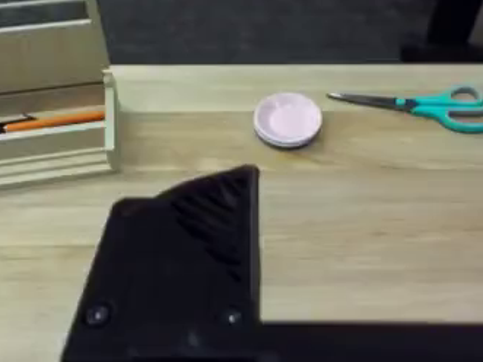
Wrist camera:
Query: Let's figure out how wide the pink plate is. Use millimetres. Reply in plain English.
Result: The pink plate is approximately 80mm in width.
